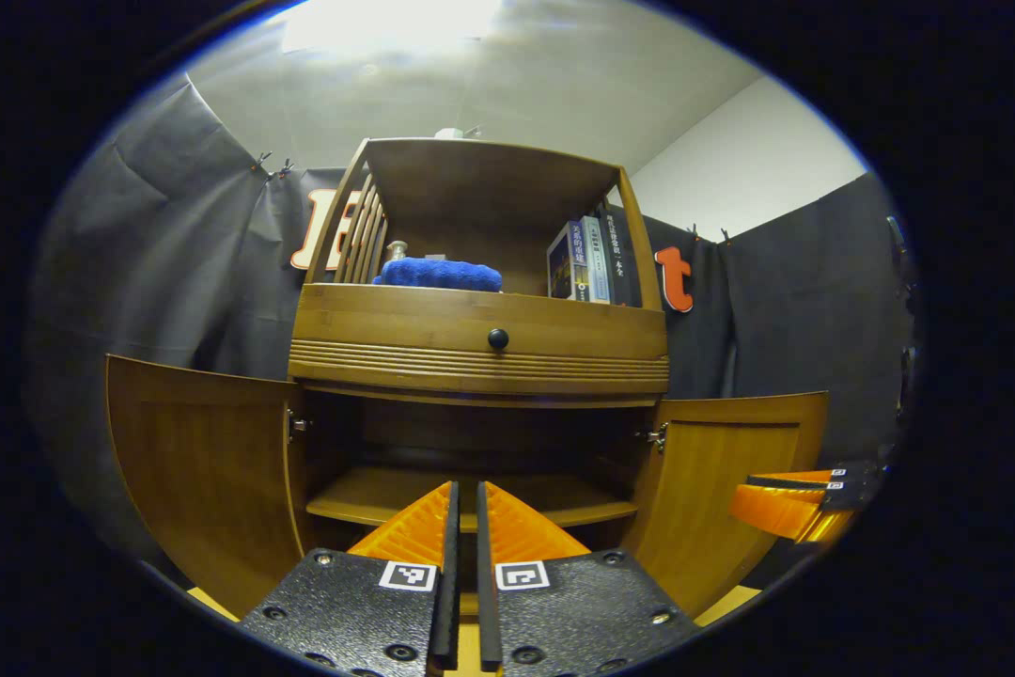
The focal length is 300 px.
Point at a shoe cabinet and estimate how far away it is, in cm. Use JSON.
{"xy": [482, 377], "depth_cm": 36.0}
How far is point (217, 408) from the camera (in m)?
0.201
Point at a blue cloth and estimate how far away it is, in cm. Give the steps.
Pixel: (439, 275)
Edges: (381, 269), (501, 277)
Span in pixels = √((501 − 381)² + (277 − 269)²) = 120 px
Actual span ≈ 17.6 cm
Depth = focal length × actual span / span in pixels = 300 × 17.6 / 120 = 44.0 cm
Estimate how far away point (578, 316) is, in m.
0.390
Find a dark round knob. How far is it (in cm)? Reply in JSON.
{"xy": [498, 338], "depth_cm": 36.2}
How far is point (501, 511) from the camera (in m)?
0.111
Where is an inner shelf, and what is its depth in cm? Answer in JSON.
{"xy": [397, 494], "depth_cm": 45.0}
